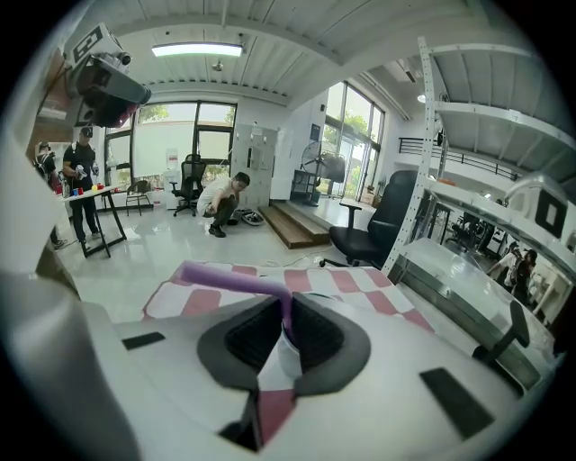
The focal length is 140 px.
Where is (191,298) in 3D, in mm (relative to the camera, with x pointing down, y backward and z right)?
(144, -226, -199)

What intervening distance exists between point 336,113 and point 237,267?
15.877 ft

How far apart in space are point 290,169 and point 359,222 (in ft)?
6.397

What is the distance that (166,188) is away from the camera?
2248mm

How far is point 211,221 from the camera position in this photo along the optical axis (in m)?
2.241

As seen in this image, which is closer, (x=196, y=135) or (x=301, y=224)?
(x=301, y=224)

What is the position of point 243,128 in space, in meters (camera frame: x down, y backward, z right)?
(-1.991, -2.260, -0.881)

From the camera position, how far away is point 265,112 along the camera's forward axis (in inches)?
101.93

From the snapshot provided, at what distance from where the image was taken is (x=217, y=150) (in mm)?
2826

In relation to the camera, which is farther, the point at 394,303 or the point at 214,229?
the point at 214,229

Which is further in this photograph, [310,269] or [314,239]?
[314,239]

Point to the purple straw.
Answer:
[230, 279]

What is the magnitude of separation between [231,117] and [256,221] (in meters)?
2.680

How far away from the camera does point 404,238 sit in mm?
579

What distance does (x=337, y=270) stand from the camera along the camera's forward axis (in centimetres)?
38.2

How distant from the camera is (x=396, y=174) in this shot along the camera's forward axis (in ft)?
3.298

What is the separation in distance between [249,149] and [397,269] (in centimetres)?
306.6

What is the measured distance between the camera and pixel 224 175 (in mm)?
3136
